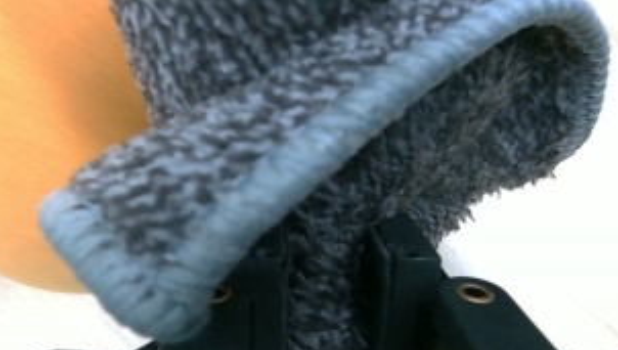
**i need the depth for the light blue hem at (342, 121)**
6 cm

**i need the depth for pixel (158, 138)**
6 cm

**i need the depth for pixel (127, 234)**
6 cm

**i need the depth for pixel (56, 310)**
14 cm

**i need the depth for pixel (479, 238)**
16 cm

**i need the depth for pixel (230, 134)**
6 cm

